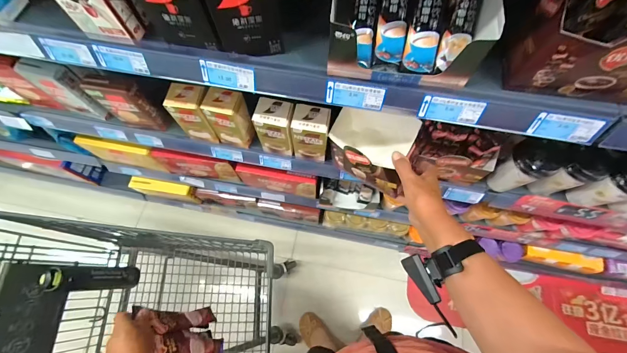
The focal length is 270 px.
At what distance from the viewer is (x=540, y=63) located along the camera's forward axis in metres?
0.327

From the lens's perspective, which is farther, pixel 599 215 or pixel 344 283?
pixel 344 283

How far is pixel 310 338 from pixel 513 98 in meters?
1.134

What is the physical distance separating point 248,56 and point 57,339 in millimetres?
914

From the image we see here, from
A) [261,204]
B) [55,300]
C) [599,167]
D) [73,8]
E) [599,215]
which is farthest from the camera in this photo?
[261,204]

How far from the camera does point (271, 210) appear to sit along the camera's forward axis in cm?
110.6

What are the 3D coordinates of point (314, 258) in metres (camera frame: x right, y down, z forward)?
(0.007, 0.398, 1.334)

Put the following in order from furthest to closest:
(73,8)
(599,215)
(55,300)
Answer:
1. (55,300)
2. (599,215)
3. (73,8)

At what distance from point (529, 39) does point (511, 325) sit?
330 mm

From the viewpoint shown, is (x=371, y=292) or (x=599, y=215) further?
(x=371, y=292)

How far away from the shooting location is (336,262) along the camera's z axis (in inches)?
52.76

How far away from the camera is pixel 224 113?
54.5cm

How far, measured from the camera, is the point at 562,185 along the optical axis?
56.8cm

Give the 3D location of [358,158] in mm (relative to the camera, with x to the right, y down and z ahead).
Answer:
(85, -34, 523)

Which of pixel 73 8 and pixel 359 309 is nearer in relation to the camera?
pixel 73 8

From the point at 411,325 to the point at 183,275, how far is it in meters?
0.970

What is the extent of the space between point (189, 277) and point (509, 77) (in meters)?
0.946

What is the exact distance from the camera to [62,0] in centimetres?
35.2

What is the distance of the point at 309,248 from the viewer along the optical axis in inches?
52.48

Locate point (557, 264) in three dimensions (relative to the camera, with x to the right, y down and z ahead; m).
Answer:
(0.907, 0.328, 1.017)

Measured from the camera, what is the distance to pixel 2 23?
1.352ft

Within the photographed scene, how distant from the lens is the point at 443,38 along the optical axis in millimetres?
357

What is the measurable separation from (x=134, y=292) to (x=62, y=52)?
74.6 cm
